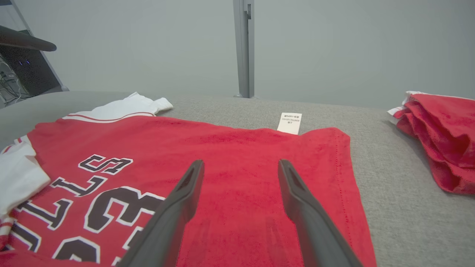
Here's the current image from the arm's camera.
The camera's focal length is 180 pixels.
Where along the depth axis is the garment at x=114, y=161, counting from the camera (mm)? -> 195 millimetres
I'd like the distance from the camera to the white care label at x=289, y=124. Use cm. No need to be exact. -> 22 centimetres
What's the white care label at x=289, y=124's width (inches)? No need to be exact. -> 1 inch
